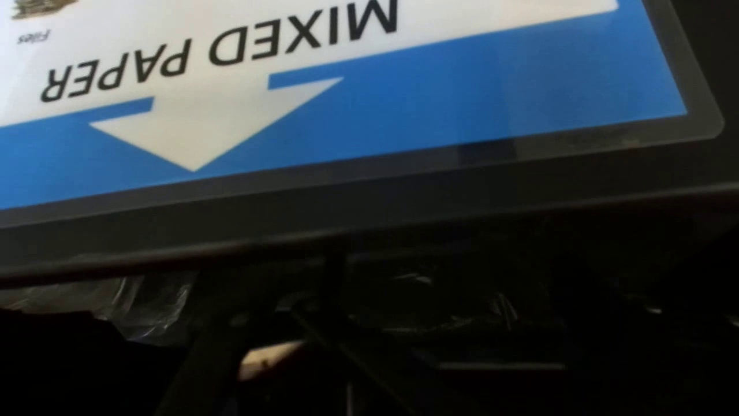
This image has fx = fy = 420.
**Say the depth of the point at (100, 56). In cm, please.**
The point at (100, 56) sits about 18 cm away.

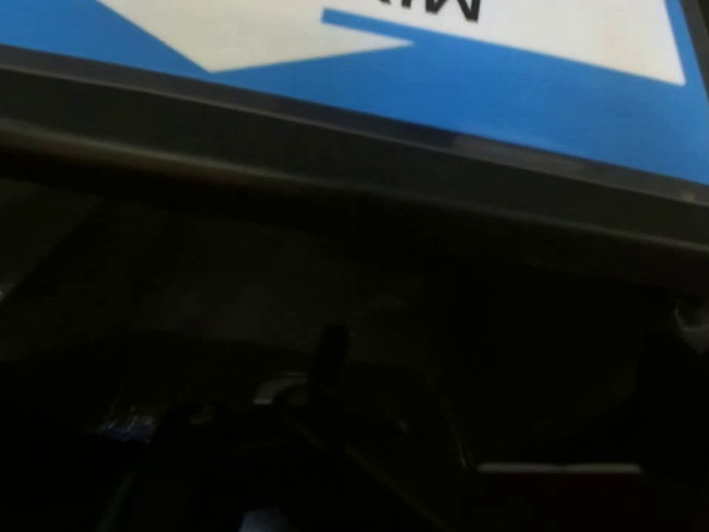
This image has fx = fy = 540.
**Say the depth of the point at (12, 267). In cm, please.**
The point at (12, 267) sits about 31 cm away.

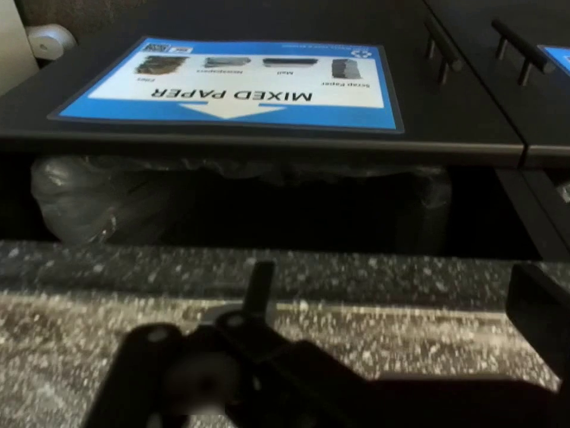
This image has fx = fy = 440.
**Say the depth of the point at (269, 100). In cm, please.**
The point at (269, 100) sits about 39 cm away.

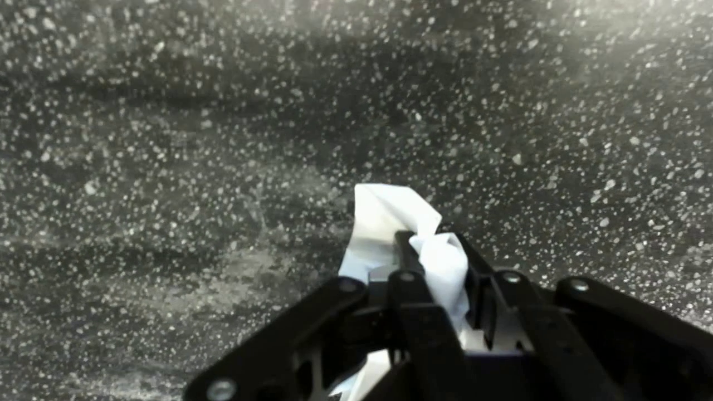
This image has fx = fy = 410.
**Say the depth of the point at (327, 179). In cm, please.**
The point at (327, 179) sits about 17 cm away.

